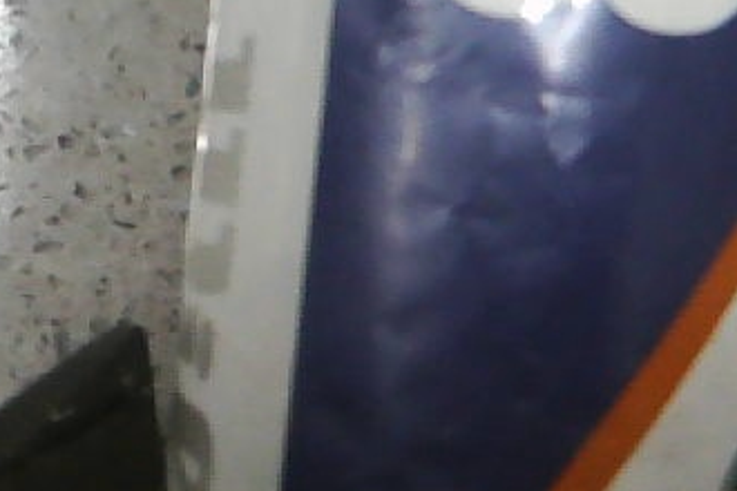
left-right and up-down from the gripper axis to the can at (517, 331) ... 0.1 in to the left, then 1.1 in up
